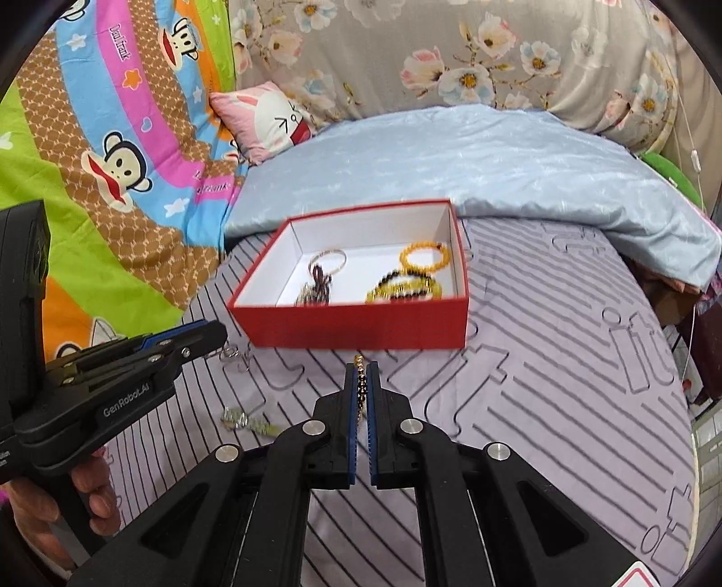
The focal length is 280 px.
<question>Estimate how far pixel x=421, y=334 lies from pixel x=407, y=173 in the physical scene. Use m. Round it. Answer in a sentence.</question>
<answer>The Euclidean distance from pixel x=407, y=173 to pixel x=421, y=334 measures 0.38 meters.</answer>
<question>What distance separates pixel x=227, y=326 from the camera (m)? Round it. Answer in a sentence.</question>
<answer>The range from the camera to pixel x=227, y=326 is 0.34 meters.</answer>
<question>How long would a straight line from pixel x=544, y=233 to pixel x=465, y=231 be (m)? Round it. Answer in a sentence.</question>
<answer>Measured in 3D, the distance from pixel x=544, y=233 to pixel x=465, y=231 is 0.12 meters.</answer>
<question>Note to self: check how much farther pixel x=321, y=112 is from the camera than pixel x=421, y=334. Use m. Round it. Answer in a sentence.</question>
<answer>Taking pixel x=421, y=334 as the reference, pixel x=321, y=112 is farther away by 0.75 meters.</answer>
